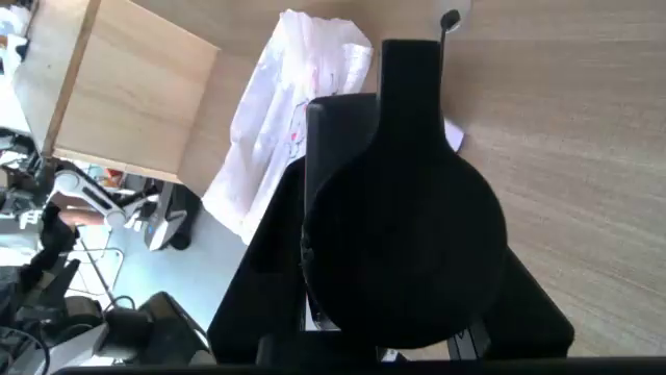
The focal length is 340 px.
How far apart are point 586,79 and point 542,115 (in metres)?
0.046

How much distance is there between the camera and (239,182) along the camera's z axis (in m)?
0.554

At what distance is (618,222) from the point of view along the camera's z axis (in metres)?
0.273

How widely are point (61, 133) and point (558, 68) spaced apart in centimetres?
83.1

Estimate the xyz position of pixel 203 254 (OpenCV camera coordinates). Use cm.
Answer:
(-72.1, 38.8, 189.6)

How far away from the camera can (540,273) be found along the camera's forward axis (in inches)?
11.71

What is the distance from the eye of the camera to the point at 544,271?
0.971 feet

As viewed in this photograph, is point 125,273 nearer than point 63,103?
No

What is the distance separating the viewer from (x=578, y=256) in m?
0.284

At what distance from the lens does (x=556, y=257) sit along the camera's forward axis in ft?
0.962

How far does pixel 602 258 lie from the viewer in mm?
274

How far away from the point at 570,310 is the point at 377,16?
441 millimetres

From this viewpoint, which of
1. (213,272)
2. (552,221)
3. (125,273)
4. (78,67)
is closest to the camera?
(552,221)

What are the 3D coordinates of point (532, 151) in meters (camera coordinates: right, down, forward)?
(0.192, -0.032, 0.327)

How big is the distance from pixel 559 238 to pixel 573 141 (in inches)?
3.52

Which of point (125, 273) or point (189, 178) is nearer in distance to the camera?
point (189, 178)

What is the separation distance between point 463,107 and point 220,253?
1.667m

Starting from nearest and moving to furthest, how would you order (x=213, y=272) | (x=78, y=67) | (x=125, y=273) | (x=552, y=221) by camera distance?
(x=552, y=221) < (x=78, y=67) < (x=213, y=272) < (x=125, y=273)

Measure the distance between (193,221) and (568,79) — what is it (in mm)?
2064

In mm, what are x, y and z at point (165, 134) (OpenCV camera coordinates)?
(-393, -118, 801)

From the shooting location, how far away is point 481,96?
1.225 ft

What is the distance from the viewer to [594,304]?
270mm

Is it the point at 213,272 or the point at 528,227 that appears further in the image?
the point at 213,272
